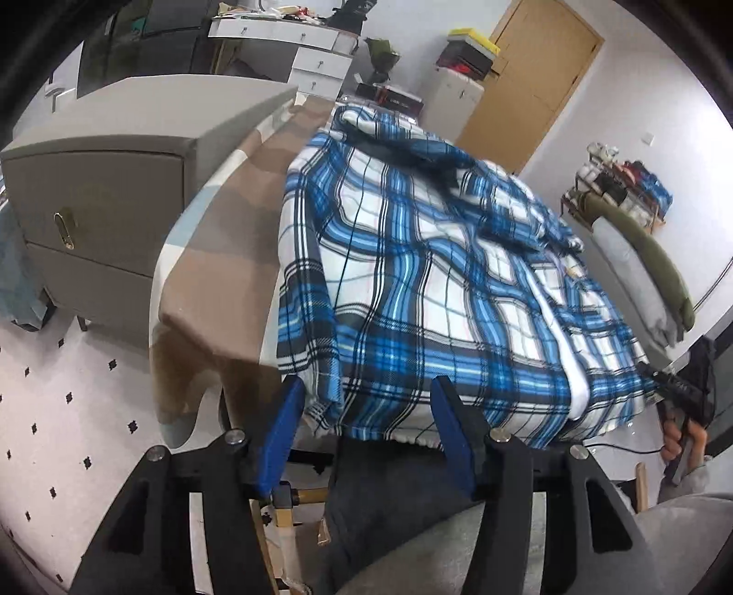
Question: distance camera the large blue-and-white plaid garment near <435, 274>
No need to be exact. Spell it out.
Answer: Nineteen centimetres.

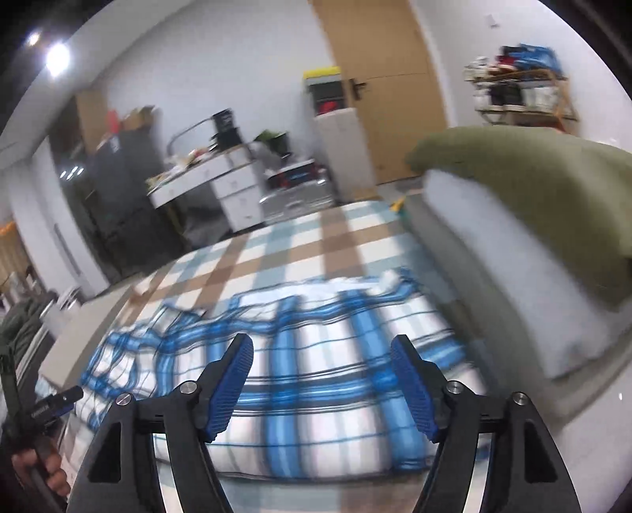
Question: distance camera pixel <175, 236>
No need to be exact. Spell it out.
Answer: One hundred eighty-one centimetres.

